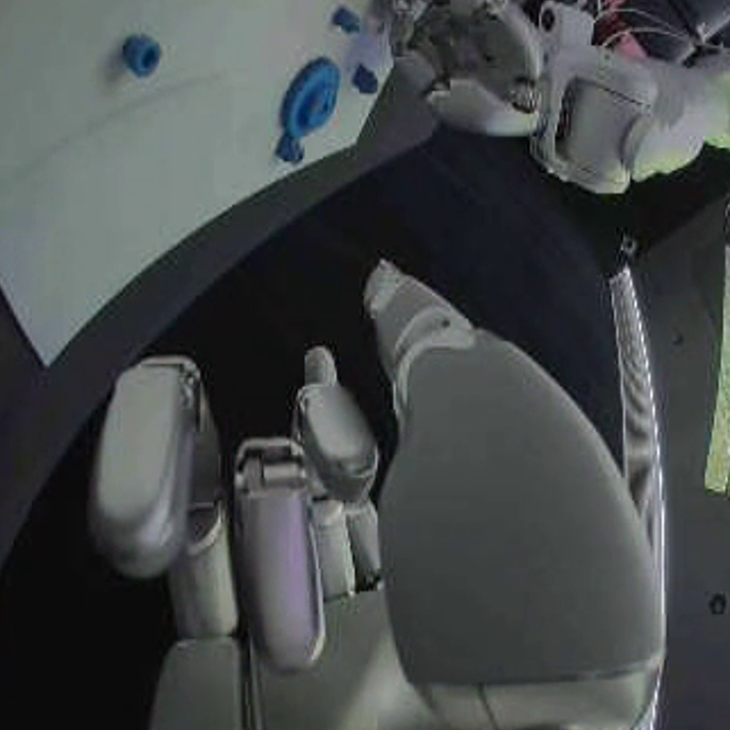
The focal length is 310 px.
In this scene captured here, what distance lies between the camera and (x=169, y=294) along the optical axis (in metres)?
0.26

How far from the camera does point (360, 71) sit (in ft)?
0.87

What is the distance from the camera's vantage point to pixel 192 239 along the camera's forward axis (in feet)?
0.81

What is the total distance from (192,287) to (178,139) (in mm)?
158

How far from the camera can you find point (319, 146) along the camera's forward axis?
324mm

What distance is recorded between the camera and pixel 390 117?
432mm

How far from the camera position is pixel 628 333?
1.71m

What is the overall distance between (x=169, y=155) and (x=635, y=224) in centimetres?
314.7

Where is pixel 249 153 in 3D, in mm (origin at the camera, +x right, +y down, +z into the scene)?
(-98, -141, 228)

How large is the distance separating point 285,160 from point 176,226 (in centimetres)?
10.9

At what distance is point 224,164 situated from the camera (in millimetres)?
211

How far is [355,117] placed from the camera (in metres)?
0.34

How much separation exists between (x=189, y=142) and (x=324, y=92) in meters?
0.12

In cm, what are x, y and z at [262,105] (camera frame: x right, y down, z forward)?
(-8.1, -15.8, 20.1)

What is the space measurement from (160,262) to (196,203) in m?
0.05

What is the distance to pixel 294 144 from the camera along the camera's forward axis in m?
0.25

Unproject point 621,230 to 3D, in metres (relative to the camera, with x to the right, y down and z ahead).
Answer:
(2.216, -1.041, 2.031)
